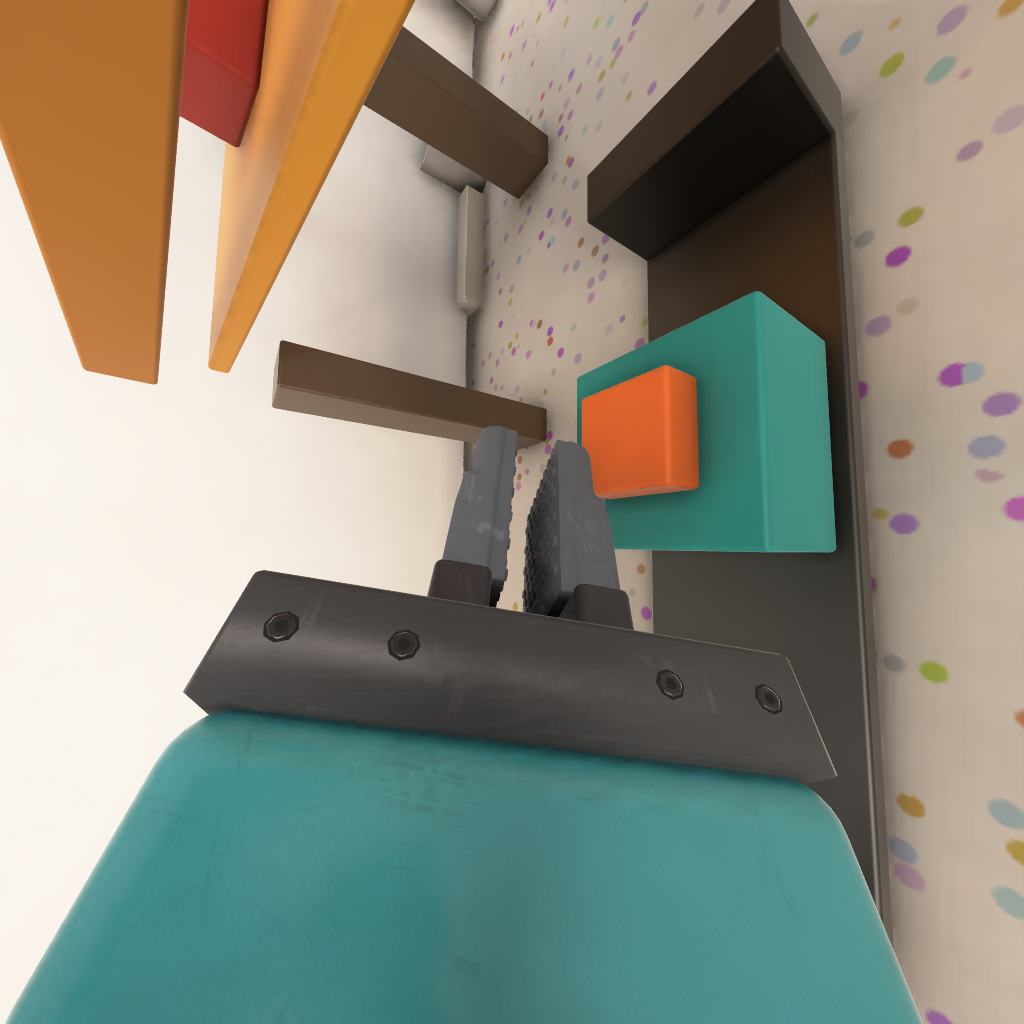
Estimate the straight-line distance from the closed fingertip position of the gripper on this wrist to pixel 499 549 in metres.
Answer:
0.049

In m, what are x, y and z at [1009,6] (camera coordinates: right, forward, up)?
(0.184, 0.148, 0.187)

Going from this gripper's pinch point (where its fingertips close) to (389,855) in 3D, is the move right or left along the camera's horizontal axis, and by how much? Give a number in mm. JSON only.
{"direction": "left", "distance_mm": 17}

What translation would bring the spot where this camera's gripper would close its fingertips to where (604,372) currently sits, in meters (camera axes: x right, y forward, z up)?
(0.041, 0.062, 0.057)

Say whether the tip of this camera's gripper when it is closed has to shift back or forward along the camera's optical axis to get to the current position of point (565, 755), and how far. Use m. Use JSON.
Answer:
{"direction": "back", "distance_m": 0.074}

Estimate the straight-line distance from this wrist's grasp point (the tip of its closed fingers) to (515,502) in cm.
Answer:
26.5

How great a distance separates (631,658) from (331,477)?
14.92 inches

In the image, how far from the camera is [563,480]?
0.346ft

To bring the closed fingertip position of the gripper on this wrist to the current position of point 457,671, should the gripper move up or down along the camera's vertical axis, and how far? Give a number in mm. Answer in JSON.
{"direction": "down", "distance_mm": 34}

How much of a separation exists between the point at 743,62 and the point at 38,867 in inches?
23.38

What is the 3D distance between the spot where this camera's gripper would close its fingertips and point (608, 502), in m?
0.070

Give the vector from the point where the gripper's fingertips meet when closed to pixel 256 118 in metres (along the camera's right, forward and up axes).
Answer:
(-0.093, 0.010, 0.128)

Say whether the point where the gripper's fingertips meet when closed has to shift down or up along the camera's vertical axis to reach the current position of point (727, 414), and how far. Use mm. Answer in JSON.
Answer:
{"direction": "up", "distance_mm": 24}

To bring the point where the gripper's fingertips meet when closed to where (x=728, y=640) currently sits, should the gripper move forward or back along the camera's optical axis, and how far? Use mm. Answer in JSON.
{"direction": "forward", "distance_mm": 72}

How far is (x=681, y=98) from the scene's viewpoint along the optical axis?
0.596 ft

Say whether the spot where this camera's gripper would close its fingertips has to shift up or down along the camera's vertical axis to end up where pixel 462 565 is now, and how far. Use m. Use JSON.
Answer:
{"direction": "down", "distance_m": 0.021}

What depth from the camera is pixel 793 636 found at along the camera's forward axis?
18.0 centimetres

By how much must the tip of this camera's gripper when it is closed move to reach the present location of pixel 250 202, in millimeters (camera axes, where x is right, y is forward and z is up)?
(-94, 7, 96)

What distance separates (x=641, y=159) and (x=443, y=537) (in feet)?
1.156

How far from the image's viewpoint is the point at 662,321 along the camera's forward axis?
0.247 metres
